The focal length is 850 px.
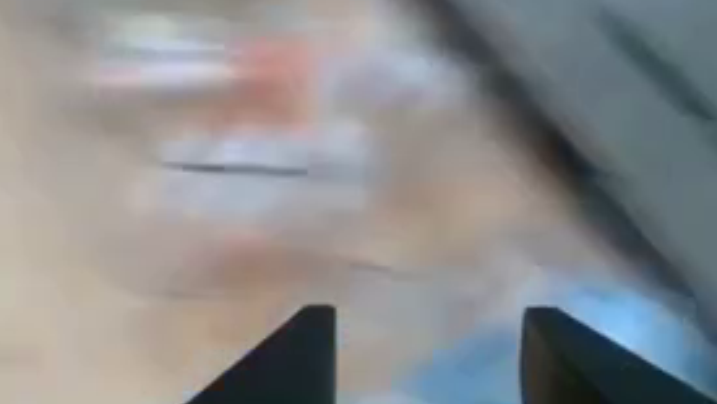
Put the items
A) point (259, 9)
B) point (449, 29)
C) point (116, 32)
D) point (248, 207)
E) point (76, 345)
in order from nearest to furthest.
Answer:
point (76, 345)
point (248, 207)
point (116, 32)
point (259, 9)
point (449, 29)

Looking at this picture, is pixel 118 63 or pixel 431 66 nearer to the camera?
pixel 118 63

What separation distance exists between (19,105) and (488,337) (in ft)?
0.831

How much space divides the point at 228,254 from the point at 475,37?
0.812 feet

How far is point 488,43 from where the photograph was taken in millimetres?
556

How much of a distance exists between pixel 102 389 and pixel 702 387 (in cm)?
28.8

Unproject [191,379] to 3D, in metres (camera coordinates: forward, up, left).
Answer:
(0.357, -0.074, 0.070)

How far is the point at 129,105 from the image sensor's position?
16.88 inches

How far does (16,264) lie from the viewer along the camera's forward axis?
361mm

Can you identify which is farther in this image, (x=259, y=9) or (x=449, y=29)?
(x=449, y=29)

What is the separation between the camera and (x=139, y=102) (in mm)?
432

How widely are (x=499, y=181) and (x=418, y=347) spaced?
0.417 ft

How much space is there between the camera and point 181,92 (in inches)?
17.52

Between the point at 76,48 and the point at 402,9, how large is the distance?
211mm

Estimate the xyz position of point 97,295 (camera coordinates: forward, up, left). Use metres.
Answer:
(0.365, -0.040, 0.113)

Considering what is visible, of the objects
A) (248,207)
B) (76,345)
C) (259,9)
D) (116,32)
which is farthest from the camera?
(259,9)

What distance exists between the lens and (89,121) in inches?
16.37

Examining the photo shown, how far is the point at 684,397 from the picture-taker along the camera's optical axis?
79 mm

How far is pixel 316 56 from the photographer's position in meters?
0.495

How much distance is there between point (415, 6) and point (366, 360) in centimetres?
26.1

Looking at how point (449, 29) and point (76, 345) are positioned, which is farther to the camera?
point (449, 29)

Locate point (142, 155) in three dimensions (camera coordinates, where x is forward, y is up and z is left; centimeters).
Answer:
(41.3, 2.3, 10.6)

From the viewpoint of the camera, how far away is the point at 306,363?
87 mm
